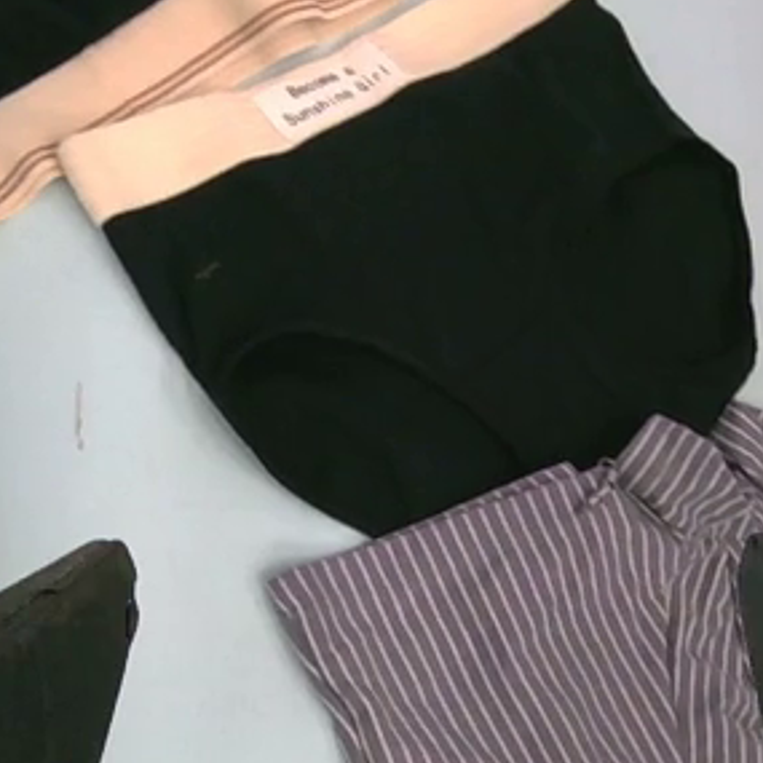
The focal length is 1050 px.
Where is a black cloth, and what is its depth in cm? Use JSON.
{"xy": [440, 301], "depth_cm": 42.9}
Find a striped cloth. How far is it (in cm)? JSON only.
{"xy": [528, 657], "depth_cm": 39.5}
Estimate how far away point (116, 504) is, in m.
0.37
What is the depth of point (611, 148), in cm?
47.7
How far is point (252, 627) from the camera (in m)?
0.37
